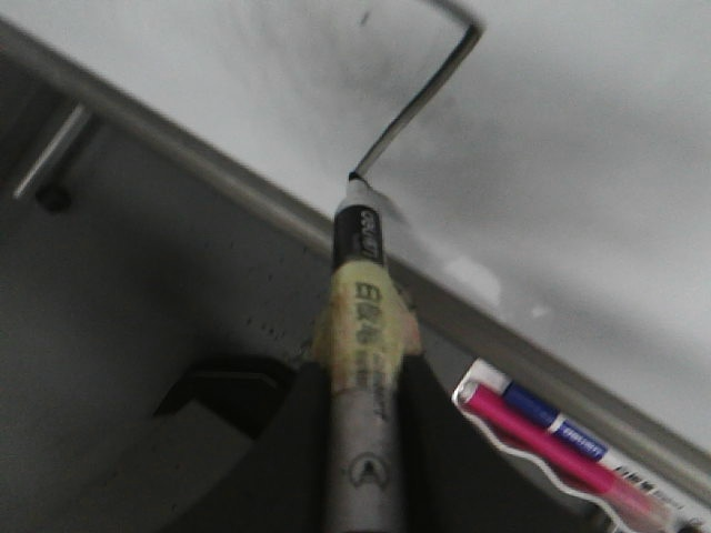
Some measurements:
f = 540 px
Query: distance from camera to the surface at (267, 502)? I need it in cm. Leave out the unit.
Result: 6.8
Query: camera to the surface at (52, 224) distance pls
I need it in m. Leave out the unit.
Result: 1.218
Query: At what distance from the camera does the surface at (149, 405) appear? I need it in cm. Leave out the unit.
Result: 112.3
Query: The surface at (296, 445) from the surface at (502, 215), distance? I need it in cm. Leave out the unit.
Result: 9.8
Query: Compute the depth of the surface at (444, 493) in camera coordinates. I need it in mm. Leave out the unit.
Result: 70
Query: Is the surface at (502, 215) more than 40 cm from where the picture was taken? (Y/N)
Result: N
